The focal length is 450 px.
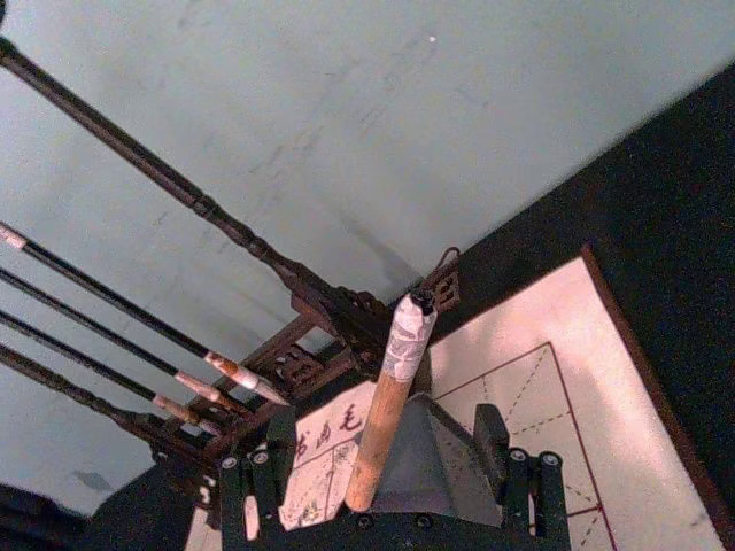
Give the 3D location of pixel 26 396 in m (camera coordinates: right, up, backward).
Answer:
(-0.487, -0.174, -0.646)

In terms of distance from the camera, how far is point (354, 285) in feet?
1.525

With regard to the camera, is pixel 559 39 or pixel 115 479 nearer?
pixel 559 39

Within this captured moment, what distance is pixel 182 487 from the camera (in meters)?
0.420

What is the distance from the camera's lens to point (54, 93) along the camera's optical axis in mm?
232

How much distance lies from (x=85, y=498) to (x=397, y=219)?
2.854 feet

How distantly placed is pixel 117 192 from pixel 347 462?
31.5 cm

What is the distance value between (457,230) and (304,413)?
0.237 meters

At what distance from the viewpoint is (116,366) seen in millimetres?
586

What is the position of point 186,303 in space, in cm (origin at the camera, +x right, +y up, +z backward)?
(-19.8, -3.1, -50.1)

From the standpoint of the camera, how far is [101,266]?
476 millimetres

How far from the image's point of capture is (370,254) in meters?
0.438

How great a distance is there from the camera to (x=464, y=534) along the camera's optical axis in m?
0.101

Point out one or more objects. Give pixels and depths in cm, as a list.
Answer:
- handle (385, 402): 18.2 cm

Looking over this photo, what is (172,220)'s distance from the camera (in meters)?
0.430

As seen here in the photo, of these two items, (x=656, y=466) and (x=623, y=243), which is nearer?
(x=656, y=466)

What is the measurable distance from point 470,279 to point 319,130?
6.91 inches

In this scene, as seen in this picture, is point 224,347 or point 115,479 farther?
point 115,479
